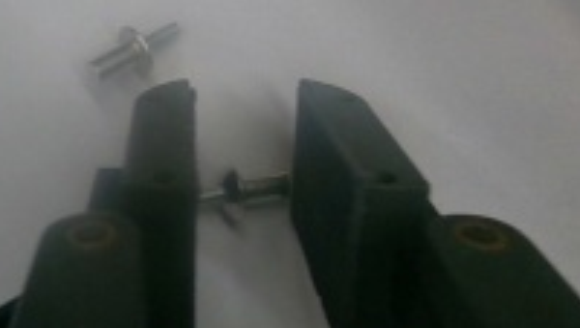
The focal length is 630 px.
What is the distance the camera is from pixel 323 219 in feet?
0.28

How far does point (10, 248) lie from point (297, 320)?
2.00 inches

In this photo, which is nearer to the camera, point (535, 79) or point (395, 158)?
point (395, 158)

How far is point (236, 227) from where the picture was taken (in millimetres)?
111

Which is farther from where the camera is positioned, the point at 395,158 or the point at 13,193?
the point at 13,193

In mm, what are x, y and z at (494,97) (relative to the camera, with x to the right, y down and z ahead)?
(36, -12, 120)

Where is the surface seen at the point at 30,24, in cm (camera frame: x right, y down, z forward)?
(-4.9, -2.6, 11.1)

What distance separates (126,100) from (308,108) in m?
0.04

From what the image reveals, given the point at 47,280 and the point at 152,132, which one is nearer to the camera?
the point at 47,280

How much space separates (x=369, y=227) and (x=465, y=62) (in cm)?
5.7

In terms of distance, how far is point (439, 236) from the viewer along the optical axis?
0.07 m

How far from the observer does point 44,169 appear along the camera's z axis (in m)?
0.11

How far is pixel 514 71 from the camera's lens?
121 mm

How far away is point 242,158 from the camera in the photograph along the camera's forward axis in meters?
0.11

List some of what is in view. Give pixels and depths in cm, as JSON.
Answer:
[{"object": "small screw", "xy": [242, 190], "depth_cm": 10.9}]

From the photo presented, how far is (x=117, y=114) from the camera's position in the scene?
111 millimetres

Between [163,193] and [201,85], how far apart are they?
0.04m

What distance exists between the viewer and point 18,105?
10.8 cm
